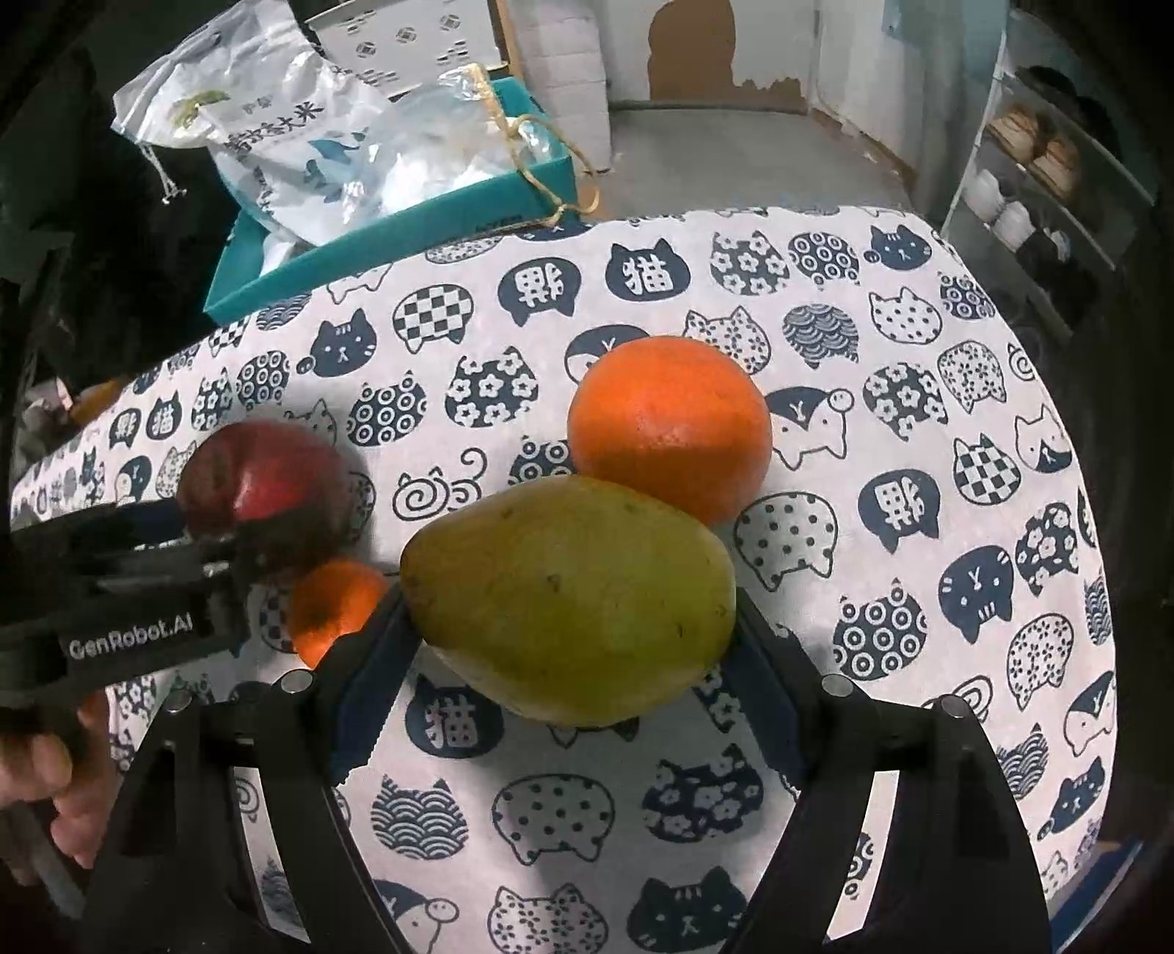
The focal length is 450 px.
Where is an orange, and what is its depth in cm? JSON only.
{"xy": [666, 419], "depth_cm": 12.2}
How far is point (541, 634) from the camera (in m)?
0.08
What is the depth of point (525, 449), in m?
0.18
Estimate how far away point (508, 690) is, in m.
0.09
